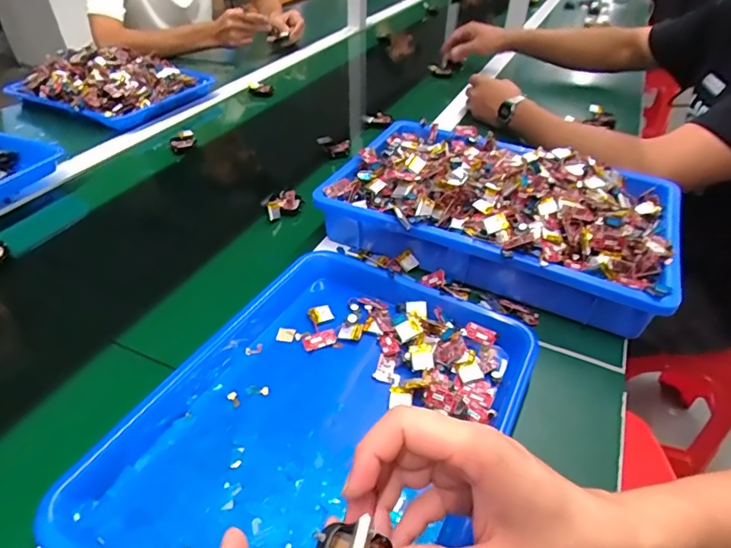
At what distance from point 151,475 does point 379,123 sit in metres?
0.65

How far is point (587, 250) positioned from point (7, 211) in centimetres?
71.6

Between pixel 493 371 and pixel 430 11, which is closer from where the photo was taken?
pixel 493 371

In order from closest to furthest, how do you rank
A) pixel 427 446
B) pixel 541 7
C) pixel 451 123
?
pixel 427 446 → pixel 451 123 → pixel 541 7

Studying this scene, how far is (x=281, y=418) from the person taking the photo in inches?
14.89

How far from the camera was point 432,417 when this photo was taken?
0.23 metres

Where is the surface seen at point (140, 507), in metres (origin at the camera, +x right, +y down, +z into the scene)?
(-0.152, 0.158, 0.322)

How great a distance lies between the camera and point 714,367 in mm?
882

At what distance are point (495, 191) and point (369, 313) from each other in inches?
7.60

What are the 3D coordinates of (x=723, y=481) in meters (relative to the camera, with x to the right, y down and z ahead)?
(0.228, 0.132, 0.302)

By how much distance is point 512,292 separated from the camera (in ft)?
1.60

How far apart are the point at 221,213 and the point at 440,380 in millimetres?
1337

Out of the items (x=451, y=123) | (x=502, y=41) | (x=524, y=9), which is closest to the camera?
(x=451, y=123)

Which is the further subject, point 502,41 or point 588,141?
point 502,41

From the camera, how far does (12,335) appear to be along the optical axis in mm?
912

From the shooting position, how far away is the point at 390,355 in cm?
42.5

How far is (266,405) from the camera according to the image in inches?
15.23

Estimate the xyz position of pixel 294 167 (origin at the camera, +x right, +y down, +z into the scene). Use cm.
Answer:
(-20.7, -30.8, 137.9)

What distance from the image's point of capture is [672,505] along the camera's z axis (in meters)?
0.26

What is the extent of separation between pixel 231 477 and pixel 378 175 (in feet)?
1.19

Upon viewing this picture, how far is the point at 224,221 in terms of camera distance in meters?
1.58

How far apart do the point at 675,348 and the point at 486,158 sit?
1.747 feet

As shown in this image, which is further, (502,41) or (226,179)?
(226,179)
